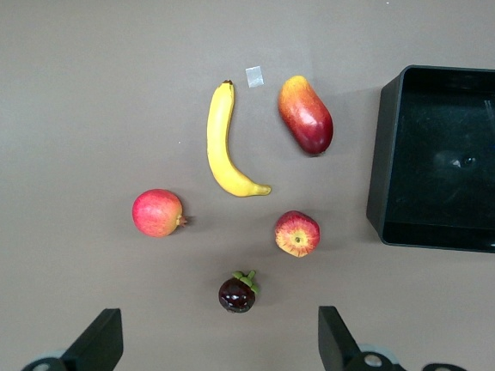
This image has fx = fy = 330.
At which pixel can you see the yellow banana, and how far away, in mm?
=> [222, 142], 528 mm
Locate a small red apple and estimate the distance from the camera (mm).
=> [296, 234], 509 mm
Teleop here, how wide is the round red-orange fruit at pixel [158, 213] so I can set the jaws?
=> 79 mm
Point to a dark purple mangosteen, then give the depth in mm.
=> [238, 294], 538 mm
